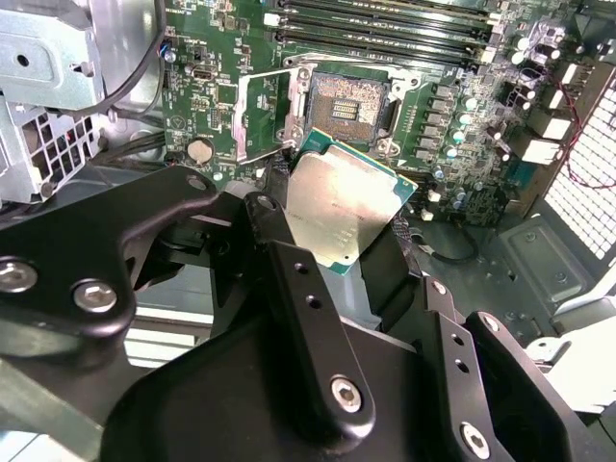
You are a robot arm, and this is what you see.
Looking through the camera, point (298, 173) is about 13.9 cm away.
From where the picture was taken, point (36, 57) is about 20.4 cm away.
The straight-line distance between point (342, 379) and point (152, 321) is 19.1 cm.
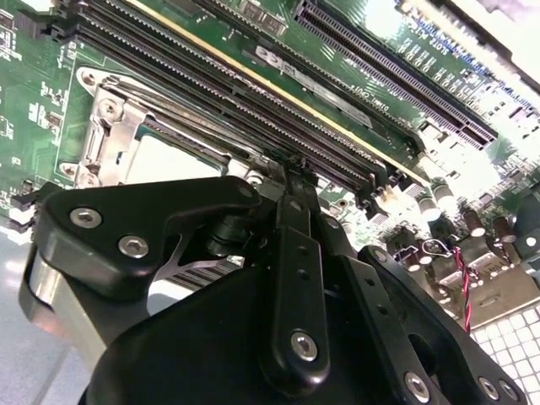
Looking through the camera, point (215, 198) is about 10.0 cm away.
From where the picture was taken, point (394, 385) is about 6.2 cm away.
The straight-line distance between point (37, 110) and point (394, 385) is 17.1 cm.
